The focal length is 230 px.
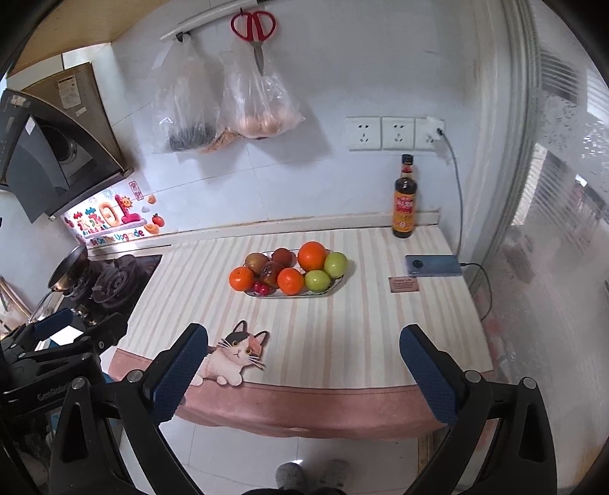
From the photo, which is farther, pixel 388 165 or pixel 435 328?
pixel 388 165

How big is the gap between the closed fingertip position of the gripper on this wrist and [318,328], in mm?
383

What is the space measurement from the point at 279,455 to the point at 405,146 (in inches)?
52.85

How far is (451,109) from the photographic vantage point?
0.41 m

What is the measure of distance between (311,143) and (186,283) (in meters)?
0.54

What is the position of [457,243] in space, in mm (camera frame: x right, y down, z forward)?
(450, -42, 581)

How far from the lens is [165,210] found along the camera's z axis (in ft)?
2.38

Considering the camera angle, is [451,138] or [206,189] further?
[206,189]

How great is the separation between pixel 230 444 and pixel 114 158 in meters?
1.34

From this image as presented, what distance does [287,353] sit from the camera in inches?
18.14

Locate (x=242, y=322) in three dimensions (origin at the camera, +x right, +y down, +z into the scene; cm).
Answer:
(-14.5, 15.2, 53.4)

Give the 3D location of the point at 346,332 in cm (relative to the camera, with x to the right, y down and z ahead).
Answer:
(9.1, 15.6, 47.5)

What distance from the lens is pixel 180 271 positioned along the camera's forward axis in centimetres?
70.1

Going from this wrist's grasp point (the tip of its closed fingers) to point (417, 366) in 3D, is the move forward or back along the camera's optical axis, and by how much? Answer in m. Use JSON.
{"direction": "back", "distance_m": 0.043}

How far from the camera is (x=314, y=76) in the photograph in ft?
1.36

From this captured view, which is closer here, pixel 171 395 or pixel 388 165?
pixel 171 395

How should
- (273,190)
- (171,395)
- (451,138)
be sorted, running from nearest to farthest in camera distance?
(171,395) → (451,138) → (273,190)

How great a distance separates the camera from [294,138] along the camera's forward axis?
0.54 meters

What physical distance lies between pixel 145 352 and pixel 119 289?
12.20 inches

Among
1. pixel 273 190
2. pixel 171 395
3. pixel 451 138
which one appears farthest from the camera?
pixel 273 190

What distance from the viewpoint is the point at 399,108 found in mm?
447

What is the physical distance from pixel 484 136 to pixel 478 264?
1.159 feet

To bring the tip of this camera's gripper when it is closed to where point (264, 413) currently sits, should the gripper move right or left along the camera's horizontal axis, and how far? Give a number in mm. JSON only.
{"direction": "left", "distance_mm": 75}

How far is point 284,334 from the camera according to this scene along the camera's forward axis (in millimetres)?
495

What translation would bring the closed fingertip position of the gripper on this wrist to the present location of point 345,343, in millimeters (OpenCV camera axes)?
(84, 137, 327)

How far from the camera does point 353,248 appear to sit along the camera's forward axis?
2.122ft

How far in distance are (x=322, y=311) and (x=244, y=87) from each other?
20.16 inches
